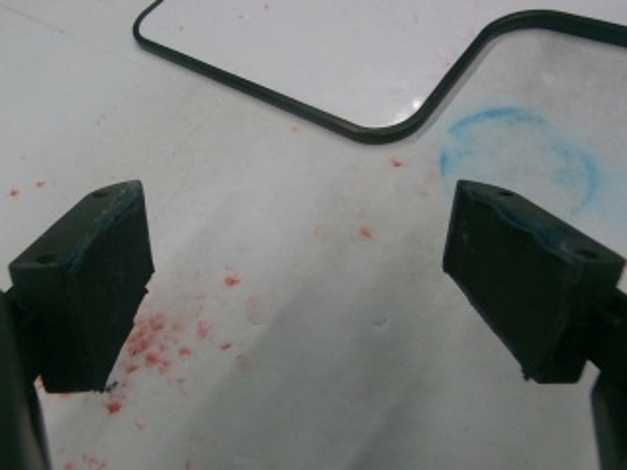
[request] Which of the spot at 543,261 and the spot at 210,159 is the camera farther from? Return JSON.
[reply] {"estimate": "spot at 210,159"}
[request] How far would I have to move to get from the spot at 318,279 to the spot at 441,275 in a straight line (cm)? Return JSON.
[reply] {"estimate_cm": 3.6}
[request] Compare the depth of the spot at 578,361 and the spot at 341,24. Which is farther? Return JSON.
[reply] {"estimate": "spot at 341,24"}
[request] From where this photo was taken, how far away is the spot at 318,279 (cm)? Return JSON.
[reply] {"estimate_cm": 13.3}
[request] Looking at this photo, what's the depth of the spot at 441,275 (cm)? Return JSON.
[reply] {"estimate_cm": 12.9}
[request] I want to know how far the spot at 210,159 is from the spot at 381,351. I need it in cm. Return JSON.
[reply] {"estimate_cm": 9.5}
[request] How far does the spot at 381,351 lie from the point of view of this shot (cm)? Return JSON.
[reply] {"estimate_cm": 12.0}
